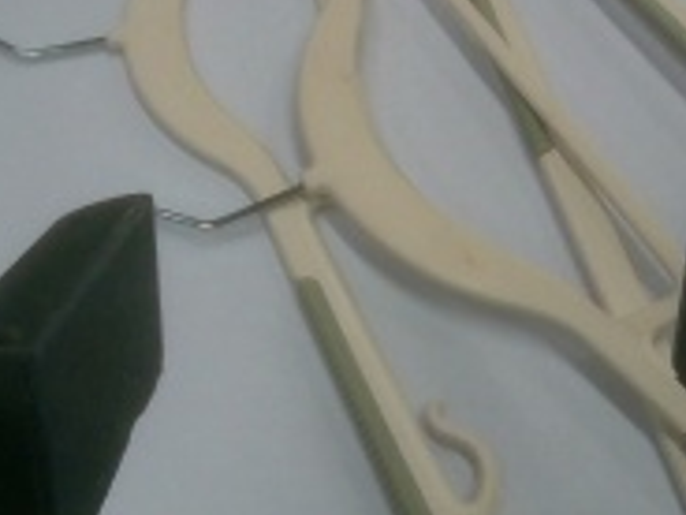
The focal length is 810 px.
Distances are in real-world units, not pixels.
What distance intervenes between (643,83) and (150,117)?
0.148m

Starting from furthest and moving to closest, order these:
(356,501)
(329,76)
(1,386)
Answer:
1. (329,76)
2. (356,501)
3. (1,386)

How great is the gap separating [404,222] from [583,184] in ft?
0.168

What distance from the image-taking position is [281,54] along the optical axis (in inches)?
9.90

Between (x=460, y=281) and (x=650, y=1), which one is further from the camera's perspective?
(x=650, y=1)

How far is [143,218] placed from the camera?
0.095 metres

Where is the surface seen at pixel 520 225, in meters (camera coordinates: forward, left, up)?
(0.218, -0.048, 0.009)

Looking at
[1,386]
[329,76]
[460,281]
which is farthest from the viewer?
[329,76]

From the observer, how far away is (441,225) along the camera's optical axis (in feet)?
0.708

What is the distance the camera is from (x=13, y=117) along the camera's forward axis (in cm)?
24.2

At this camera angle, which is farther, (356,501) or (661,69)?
(661,69)

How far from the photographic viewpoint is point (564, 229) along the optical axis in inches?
8.52

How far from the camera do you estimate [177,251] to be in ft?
0.713

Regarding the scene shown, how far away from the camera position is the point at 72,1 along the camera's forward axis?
0.872 ft

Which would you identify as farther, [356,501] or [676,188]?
[676,188]

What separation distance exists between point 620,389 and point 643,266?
0.114 ft

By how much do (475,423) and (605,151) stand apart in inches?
3.51

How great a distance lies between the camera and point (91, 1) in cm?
26.6

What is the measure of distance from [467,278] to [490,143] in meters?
0.045

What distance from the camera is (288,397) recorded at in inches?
7.74

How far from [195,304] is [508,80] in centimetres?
11.3

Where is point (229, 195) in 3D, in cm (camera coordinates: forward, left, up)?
(22.5, 3.2, 1.7)

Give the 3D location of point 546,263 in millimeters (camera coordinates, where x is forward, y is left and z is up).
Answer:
(212, -53, -1)
